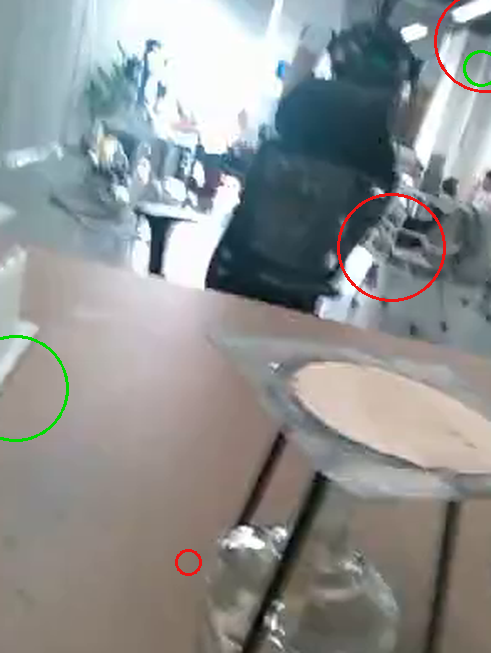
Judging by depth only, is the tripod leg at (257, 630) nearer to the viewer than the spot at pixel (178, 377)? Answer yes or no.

yes

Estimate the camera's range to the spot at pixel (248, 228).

It's about 1.88 m away.

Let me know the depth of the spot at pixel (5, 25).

4.52 m from the camera.

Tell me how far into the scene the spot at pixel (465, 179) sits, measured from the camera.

I'd say 5.85 m.

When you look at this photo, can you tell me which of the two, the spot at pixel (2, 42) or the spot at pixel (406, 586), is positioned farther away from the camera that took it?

It's the spot at pixel (2, 42).

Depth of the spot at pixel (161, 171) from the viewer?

I'd estimate 5.35 m.

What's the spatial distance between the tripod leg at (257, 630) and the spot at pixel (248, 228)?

I'd say 1.71 m.

